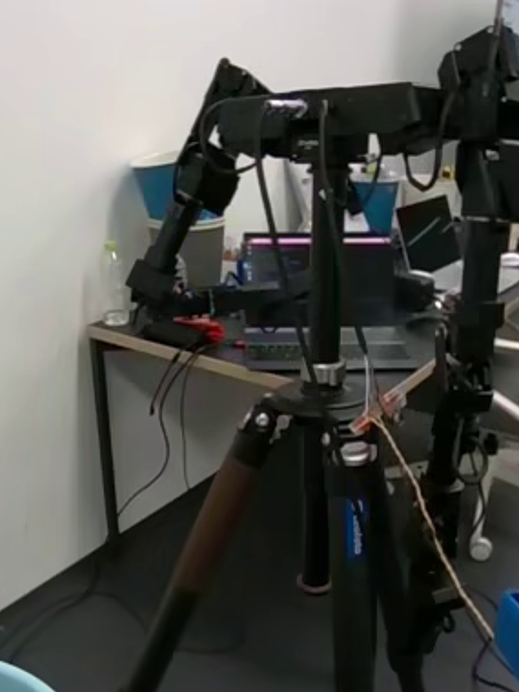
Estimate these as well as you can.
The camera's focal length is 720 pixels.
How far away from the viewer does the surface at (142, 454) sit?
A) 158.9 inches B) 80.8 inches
B)
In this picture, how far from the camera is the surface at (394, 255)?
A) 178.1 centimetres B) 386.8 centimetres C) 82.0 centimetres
A)
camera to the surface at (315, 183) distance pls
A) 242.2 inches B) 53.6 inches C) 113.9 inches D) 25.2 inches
D)
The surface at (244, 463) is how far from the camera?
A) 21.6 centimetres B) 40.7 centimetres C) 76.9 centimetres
C)
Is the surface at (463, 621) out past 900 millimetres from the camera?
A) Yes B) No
A)
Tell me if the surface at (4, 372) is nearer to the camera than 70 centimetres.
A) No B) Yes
A)
